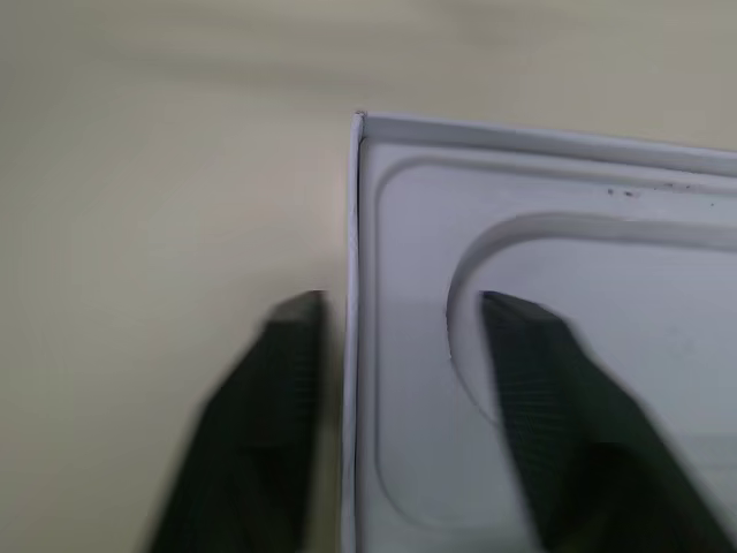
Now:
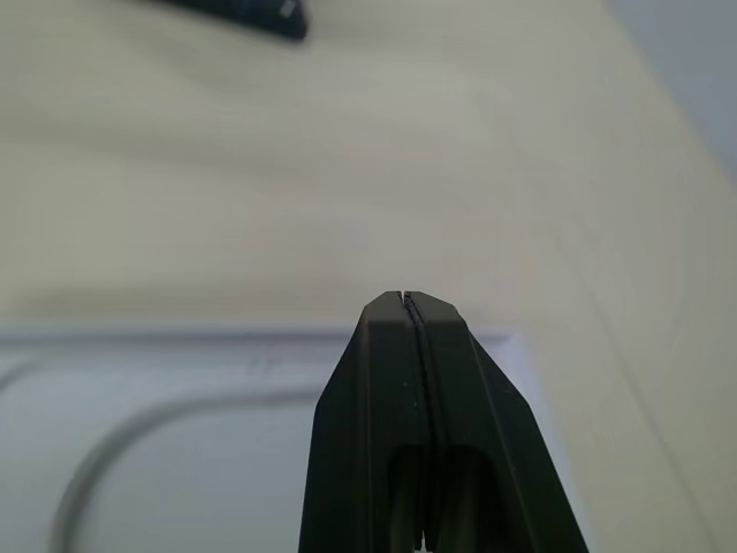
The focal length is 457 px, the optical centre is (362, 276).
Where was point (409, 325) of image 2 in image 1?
on the gripper
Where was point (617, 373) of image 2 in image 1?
out of view
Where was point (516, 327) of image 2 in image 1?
out of view
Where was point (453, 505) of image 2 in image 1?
on the gripper
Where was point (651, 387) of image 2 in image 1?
out of view
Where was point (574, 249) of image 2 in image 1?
out of view
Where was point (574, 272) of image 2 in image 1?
out of view
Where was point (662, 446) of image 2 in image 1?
out of view
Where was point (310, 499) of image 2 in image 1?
on the gripper
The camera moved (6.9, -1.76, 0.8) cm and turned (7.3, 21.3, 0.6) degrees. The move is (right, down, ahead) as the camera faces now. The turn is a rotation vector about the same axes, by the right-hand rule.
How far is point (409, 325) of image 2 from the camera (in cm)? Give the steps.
Same point in image 1: it moves with the camera, so can't triangulate
Depth by eye ≈ 7.6 cm
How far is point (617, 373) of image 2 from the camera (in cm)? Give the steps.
Same point in image 1: out of view, so can't triangulate
Depth by eye ≈ 20.0 cm
